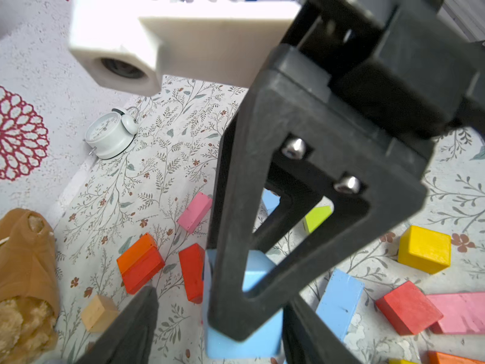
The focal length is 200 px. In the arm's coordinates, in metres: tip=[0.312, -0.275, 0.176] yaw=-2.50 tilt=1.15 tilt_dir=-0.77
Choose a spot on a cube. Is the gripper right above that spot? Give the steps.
Cube: pixel (425, 245)
Spot straight below the gripper: (273, 323)
Offset right in the image ≈ 0.158 m
Offset up in the image ≈ 0.054 m
Image right, in the arm's axes = (cos(yaw), sin(yaw)) = (cos(-2.50), sin(-2.50)) = (-0.801, -0.598)
Image up, in the arm's axes = (-sin(yaw), cos(yaw)) = (0.598, -0.801)
Move = offset right × image right + offset up × image up = 0.158 × (-0.801, -0.598) + 0.054 × (0.598, -0.801) = (-0.094, -0.138) m
New position = tip + move = (0.312, -0.275) + (-0.094, -0.138) = (0.218, -0.413) m
Length of the move = √((-0.094)² + (-0.138)²) = 0.167 m
Lined up (within 0.02 m)? 0.167 ≥ 0.02, so no
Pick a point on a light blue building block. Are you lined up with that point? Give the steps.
Light blue building block: pixel (261, 345)
Spot straight below the gripper: (273, 323)
Offset right in the image ≈ 0.017 m (measured in the arm's xy plane; from this camera angle, the point appears left of the landing spot)
Offset up in the image ≈ -0.018 m
Image right, in the arm's axes = (cos(yaw), sin(yaw)) = (cos(-2.50), sin(-2.50)) = (-0.801, -0.598)
Image up, in the arm's axes = (-sin(yaw), cos(yaw)) = (0.598, -0.801)
Move = offset right × image right + offset up × image up = 0.017 × (-0.801, -0.598) + (-0.018) × (0.598, -0.801) = (-0.024, 0.004) m
New position = tip + move = (0.312, -0.275) + (-0.024, 0.004) = (0.288, -0.271) m
Length of the move = √((-0.024)² + 0.004²) = 0.024 m
Lined up (within 0.02 m)? 0.024 ≥ 0.02, so no
